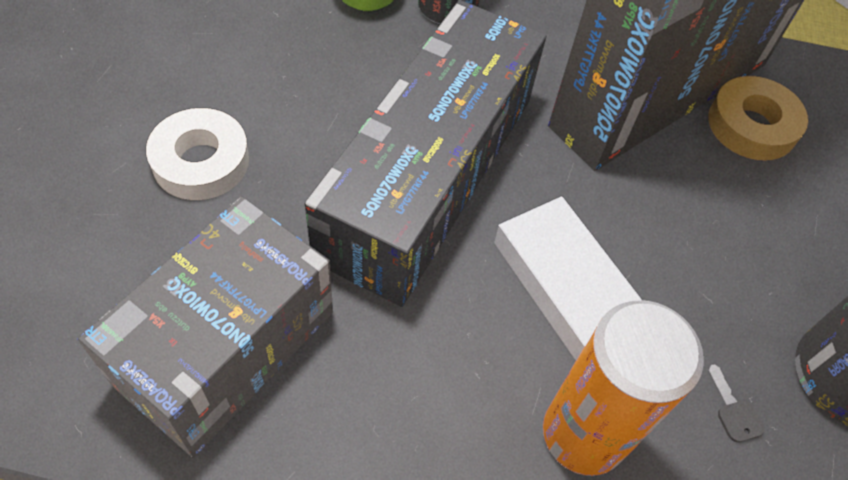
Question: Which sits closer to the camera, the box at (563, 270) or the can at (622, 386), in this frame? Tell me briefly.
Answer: The nearer one is the can.

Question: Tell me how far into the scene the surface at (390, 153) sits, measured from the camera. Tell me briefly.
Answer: The depth is 497 mm.

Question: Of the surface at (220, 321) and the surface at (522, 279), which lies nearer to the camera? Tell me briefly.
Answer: The surface at (220, 321) is the nearer one.

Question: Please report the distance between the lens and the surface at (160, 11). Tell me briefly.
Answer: 654 mm or so.

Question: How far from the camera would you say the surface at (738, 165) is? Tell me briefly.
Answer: Estimated at 606 mm.

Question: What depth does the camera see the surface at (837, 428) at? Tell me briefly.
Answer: I'd estimate 495 mm.

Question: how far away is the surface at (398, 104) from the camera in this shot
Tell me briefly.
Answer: 520 mm, roughly.

